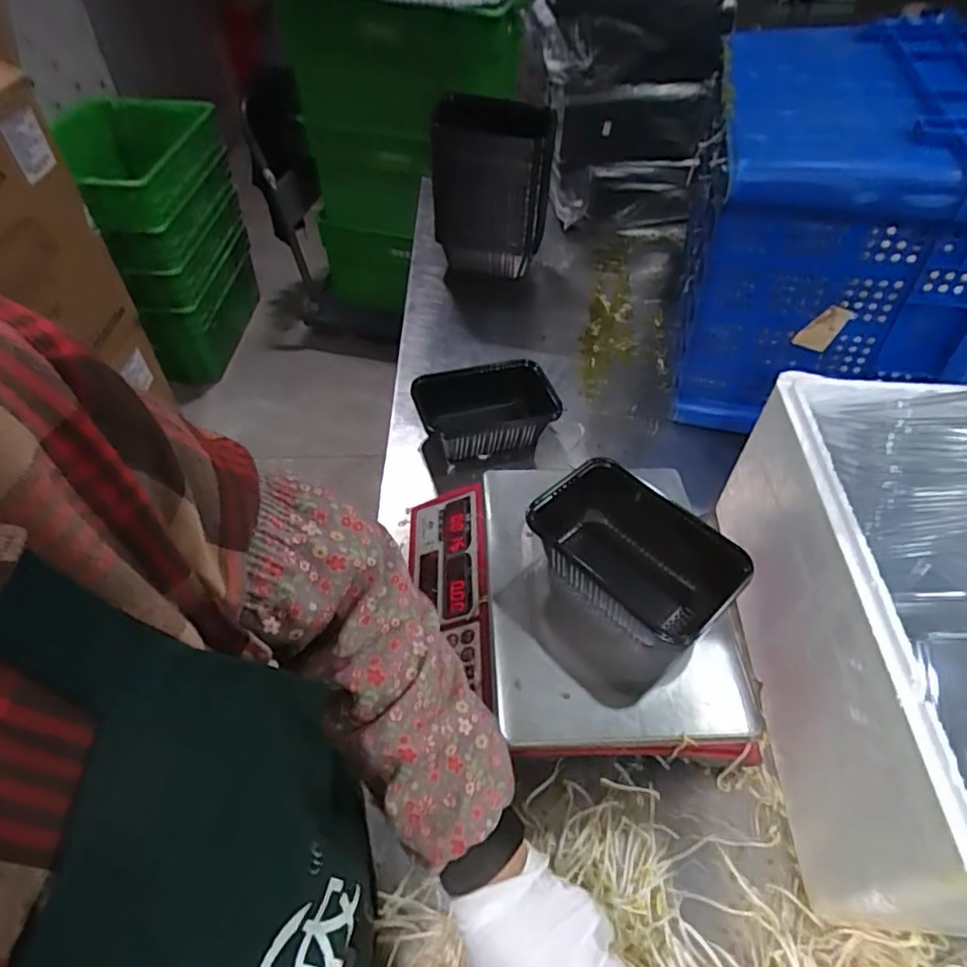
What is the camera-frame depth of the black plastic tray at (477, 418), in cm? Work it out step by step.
Edges: (423, 429), (562, 405)
Real size across the line of sight ~ 19.3 cm
Size in pixels = sqrt((562 - 423)**2 + (429 - 405)**2) = 141 px
Focal length ~ 610 px
Distance = focal length * real size / size in pixels = 610 * 19.3 / 141 = 83.5 cm
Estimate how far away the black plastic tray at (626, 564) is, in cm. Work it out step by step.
Edges: (544, 492), (716, 618)
Real size across the line of sight ~ 19.8 cm
Size in pixels = sqrt((716 - 544)**2 + (618 - 492)**2) = 213 px
Distance = focal length * real size / size in pixels = 610 * 19.8 / 213 = 56.7 cm
